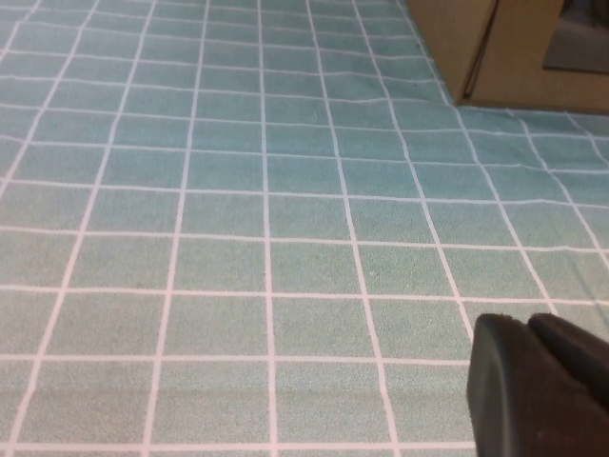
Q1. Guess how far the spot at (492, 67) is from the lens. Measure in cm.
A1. Approximately 42.3 centimeters

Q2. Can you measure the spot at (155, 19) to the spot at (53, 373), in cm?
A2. Approximately 36.4 centimeters

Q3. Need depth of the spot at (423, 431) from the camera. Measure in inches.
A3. Approximately 9.2 inches

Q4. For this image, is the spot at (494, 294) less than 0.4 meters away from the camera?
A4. Yes

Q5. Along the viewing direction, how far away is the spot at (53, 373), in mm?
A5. Approximately 237 millimeters

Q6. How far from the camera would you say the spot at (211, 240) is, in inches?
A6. Approximately 12.0 inches

